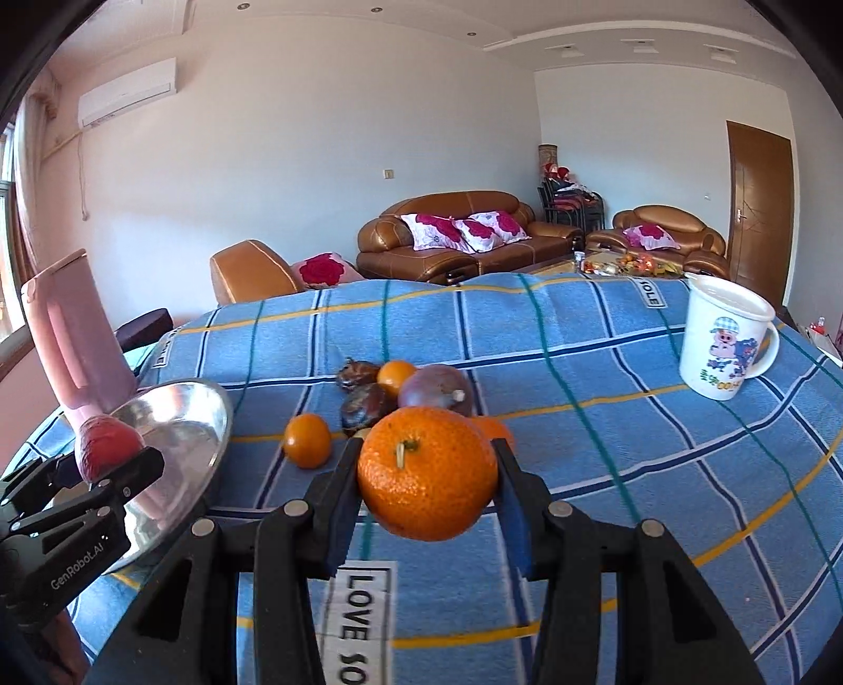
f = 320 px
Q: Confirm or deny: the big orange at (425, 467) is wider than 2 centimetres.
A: Yes.
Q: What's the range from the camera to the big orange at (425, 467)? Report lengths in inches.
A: Its depth is about 3.4 inches.
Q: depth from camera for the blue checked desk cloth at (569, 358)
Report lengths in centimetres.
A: Its depth is about 30.0 centimetres.
